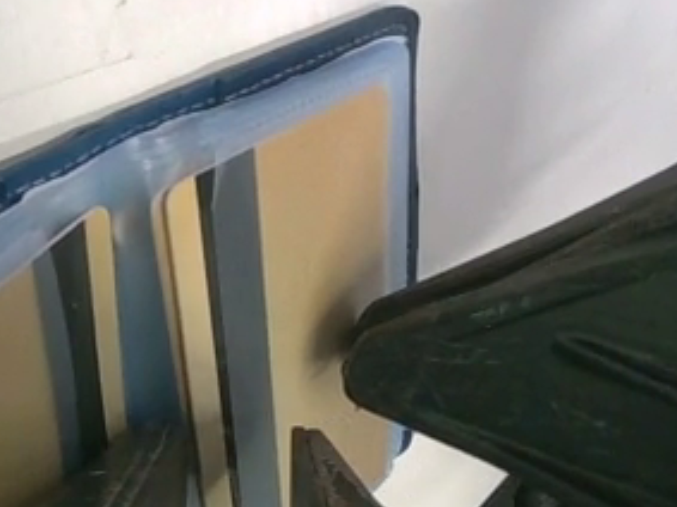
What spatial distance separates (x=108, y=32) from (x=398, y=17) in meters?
0.07

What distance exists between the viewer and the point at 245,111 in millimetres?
142

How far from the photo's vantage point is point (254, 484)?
0.16 m

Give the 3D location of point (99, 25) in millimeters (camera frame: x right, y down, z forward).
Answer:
(-32, -30, 124)

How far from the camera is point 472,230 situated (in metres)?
0.24

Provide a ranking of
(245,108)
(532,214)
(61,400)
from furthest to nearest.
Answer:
(532,214), (245,108), (61,400)

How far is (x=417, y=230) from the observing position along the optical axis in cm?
20.5

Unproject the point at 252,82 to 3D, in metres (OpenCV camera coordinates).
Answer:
(-0.014, -0.026, 0.147)

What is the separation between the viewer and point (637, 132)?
330 mm

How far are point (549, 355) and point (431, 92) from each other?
7.4 centimetres

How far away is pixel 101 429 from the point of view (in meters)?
0.13

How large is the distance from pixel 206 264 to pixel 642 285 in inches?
2.55

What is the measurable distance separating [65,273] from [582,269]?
7.5cm

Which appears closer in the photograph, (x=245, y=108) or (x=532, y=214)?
(x=245, y=108)

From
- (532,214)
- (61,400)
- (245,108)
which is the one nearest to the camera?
(61,400)

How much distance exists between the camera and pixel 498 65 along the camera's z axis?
226 mm

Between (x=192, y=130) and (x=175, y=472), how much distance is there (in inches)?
1.97

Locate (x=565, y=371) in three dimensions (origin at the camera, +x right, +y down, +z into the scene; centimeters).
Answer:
(3.5, 1.9, 14.8)

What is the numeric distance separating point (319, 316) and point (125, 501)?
0.07 m

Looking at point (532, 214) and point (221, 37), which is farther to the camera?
point (532, 214)

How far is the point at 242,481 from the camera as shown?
160 mm

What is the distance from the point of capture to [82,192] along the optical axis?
0.12 meters

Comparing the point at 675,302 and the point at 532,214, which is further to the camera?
the point at 532,214
